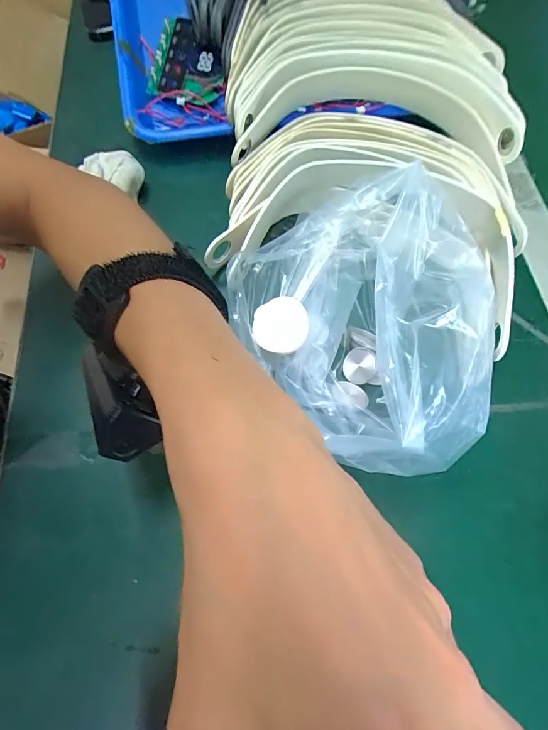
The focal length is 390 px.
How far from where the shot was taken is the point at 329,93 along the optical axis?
33.8 centimetres

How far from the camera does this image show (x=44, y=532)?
0.23 metres

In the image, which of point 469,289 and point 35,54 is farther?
point 35,54

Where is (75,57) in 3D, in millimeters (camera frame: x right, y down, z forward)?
(-237, -367, 465)

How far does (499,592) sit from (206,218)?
1.123 ft

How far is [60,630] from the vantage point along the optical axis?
0.704ft

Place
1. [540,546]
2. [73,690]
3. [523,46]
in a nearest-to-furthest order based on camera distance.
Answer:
[73,690]
[540,546]
[523,46]

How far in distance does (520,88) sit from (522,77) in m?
0.03

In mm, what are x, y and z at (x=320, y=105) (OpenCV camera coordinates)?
(41, -228, 342)

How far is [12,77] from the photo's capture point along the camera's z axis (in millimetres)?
1092

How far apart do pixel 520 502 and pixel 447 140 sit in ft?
0.93

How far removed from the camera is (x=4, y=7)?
0.99 m

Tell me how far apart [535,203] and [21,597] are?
1.576ft

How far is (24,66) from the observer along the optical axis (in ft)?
3.49

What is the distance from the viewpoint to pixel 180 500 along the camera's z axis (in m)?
0.11

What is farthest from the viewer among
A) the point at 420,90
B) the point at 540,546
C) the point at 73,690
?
the point at 420,90

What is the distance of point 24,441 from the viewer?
0.25m

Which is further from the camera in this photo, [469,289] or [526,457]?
[526,457]

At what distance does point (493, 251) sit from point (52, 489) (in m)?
0.34

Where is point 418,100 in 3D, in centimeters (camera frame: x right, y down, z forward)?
(12.3, -22.6, 33.2)

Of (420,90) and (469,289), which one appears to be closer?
(469,289)

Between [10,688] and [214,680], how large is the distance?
184mm

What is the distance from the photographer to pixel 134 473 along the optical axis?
9.75 inches
